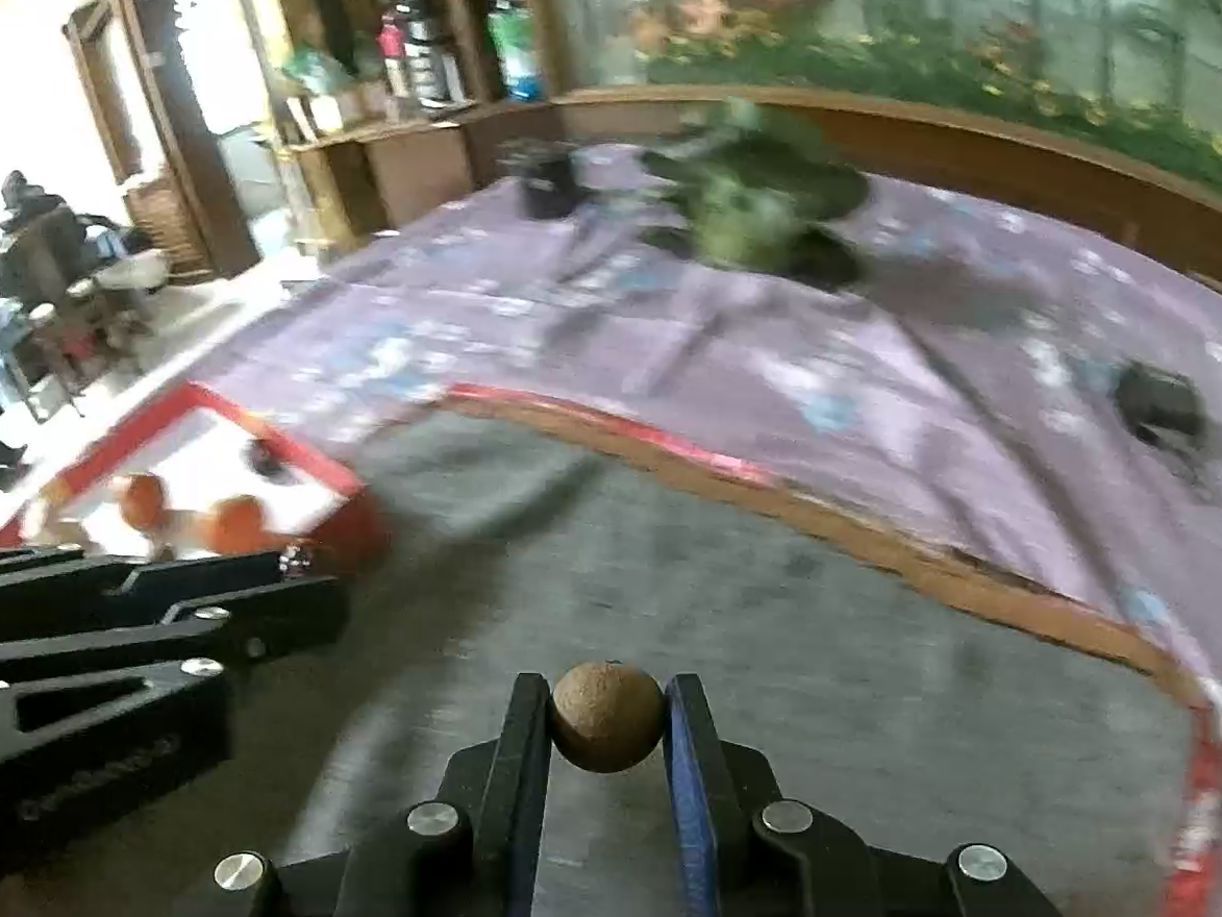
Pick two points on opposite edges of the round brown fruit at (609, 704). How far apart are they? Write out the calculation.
Physical size ≈ 2.0 cm
Opposite edges: (609, 661), (609, 773)
Size in the image = 773 - 661 = 112 px
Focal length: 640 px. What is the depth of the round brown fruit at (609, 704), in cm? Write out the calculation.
Distance from the camera = focal length × physical size / size in the image = 640 × 2.0 / 112 = 11.4 cm
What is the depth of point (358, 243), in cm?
156.8
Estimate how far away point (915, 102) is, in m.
0.900
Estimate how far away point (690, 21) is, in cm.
102.7
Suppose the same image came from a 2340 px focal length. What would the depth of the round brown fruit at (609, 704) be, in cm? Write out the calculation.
Distance from the camera = focal length × physical size / size in the image = 2340 × 2.0 / 112 = 41.8 cm
